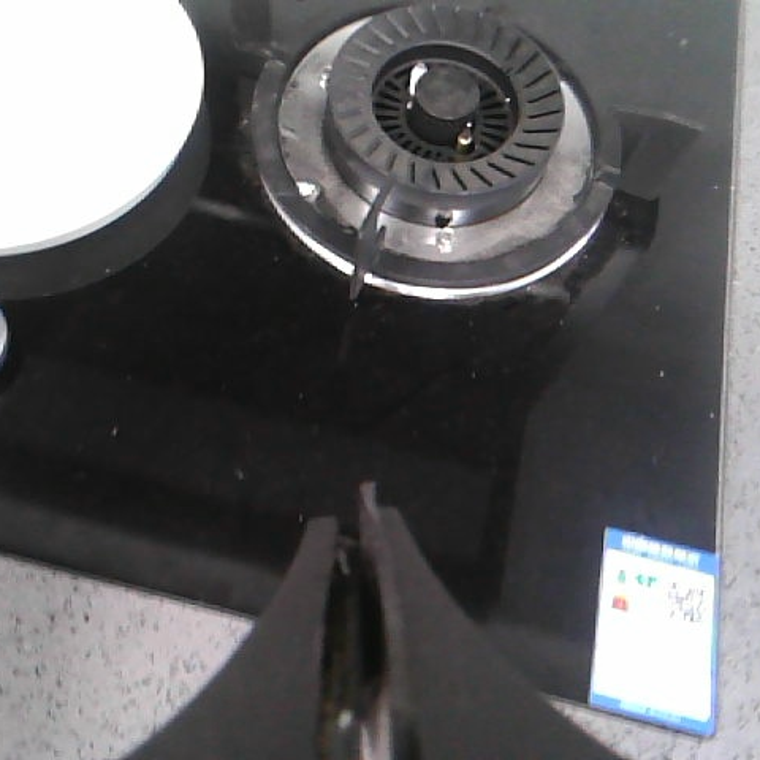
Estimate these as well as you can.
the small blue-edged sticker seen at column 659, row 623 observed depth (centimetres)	30.1
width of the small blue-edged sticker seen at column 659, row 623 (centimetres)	4.6
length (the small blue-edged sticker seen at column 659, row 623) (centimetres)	6.8
